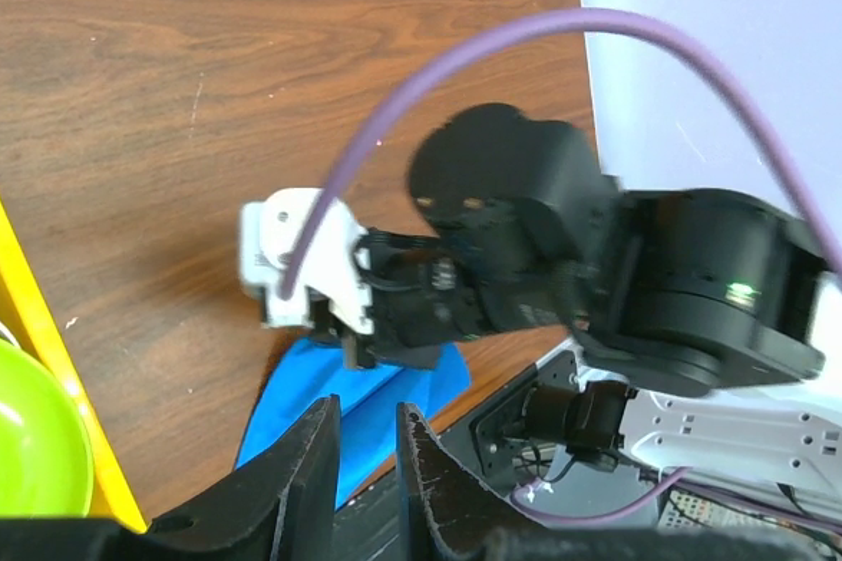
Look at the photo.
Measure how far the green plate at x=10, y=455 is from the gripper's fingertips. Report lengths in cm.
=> 21.1
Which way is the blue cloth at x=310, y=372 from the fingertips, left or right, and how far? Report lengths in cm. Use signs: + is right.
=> -6.1
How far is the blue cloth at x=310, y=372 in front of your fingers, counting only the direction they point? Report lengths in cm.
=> 18.7
